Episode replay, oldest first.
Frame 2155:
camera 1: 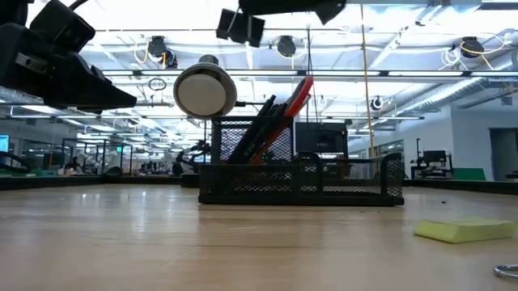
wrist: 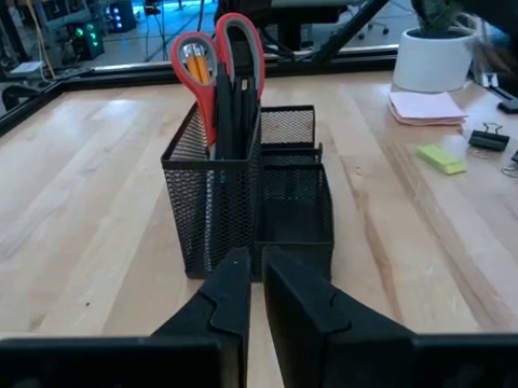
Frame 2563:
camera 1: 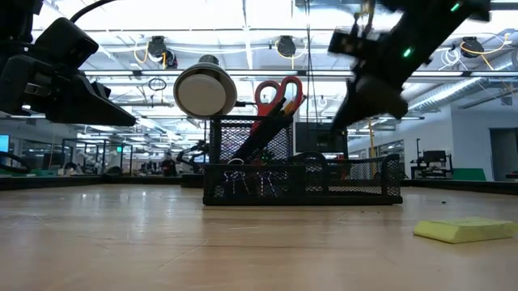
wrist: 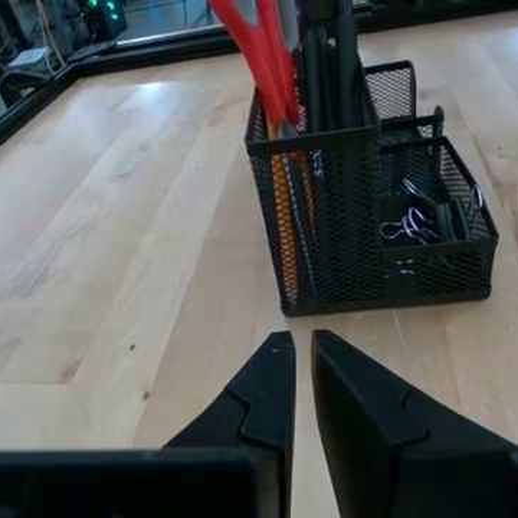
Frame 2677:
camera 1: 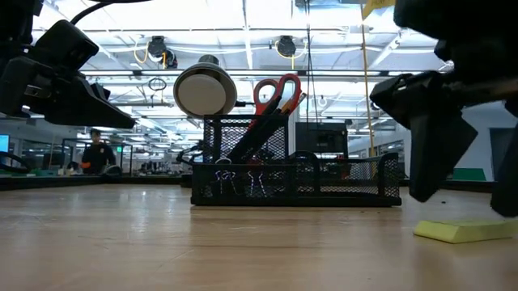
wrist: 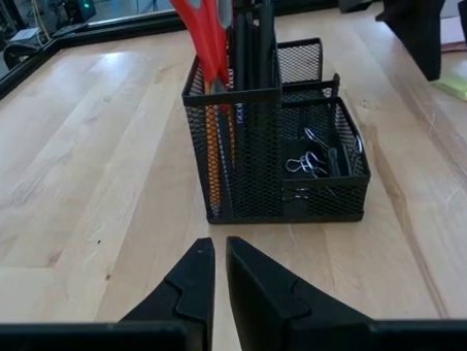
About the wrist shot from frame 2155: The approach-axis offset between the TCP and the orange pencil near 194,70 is 19.1 cm.
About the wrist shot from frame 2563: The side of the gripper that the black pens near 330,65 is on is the right.
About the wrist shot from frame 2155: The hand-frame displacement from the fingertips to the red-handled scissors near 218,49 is 1.2 cm to the left, 7.1 cm up and 18.1 cm forward.
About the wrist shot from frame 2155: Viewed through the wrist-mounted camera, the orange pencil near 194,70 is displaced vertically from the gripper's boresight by 5.6 cm up.
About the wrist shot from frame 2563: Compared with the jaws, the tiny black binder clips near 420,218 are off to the right.
